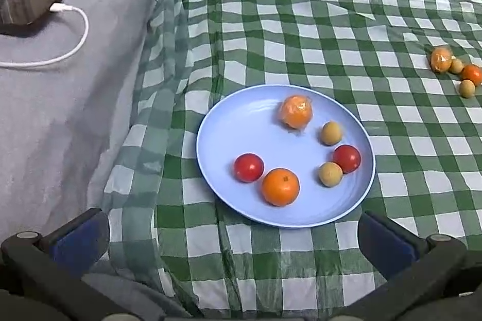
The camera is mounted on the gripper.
Would a sleeve tailored to the blue plate at (242,123) be too loose on the plastic-wrapped orange at (296,109)?
yes
To slide the yellow fruit at (330,135) away from the black smartphone, which way do I push it, left or right, from the camera's view?
right
Suppose the image were accidentally flipped horizontally. Would the plastic-wrapped orange at (296,109) then show up to the right or left of the black smartphone?
left
Which of the plastic-wrapped orange at (296,109) or the blue plate at (242,123) would a compact lightbox less easily hold for photographing?
the blue plate
Scanning the photo from top to bottom, do you reach the plastic-wrapped orange at (296,109) after the black smartphone?
yes
